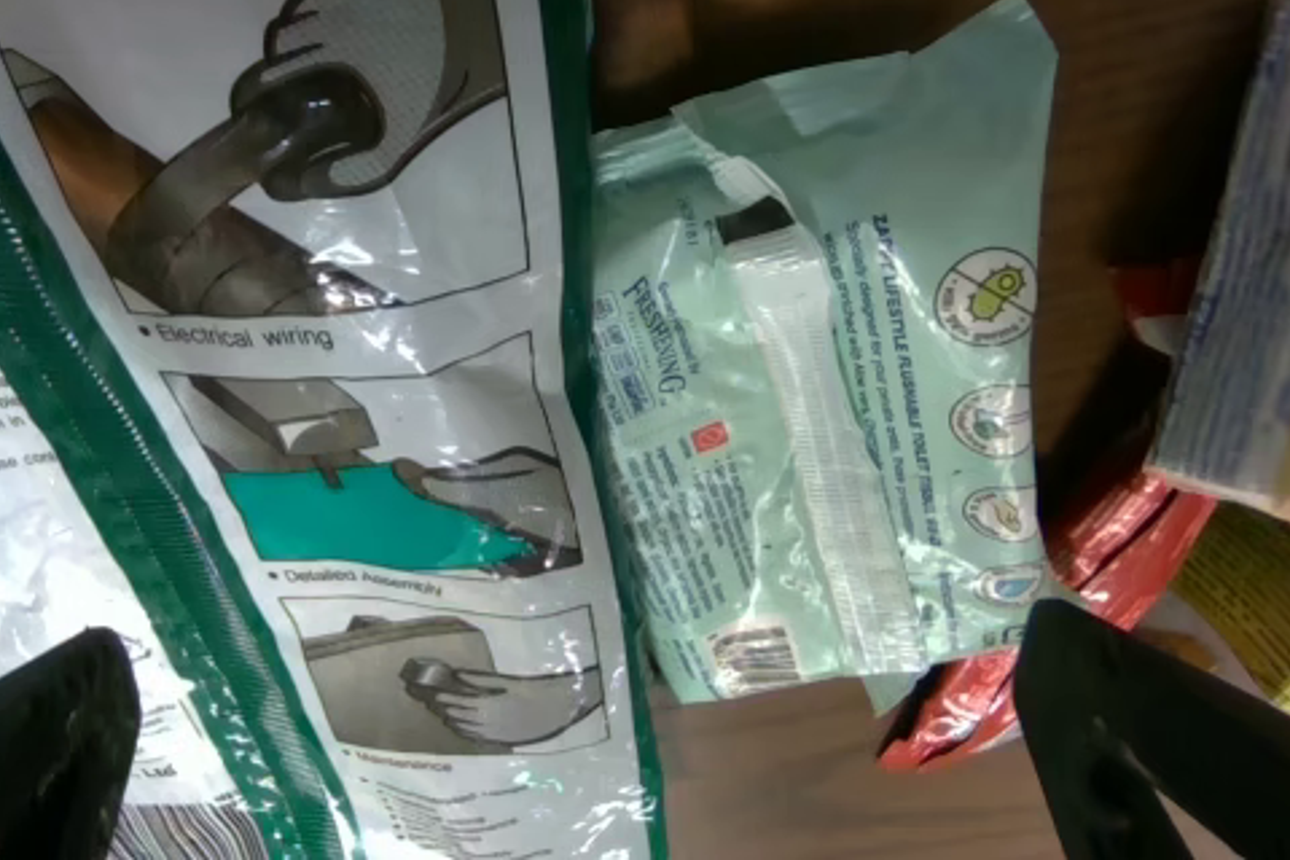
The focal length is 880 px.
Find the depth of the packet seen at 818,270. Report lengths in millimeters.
112 mm
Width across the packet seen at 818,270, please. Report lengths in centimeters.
5.6 cm
